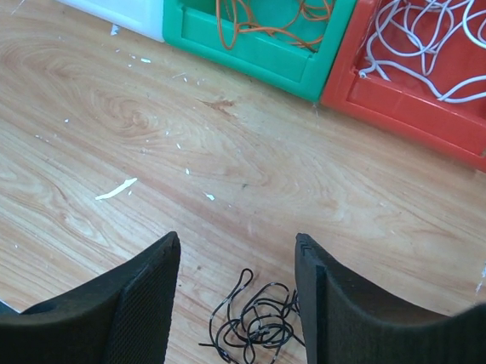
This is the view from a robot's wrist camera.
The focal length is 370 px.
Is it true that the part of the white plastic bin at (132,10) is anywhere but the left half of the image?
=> No
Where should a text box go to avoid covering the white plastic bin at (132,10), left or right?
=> Right
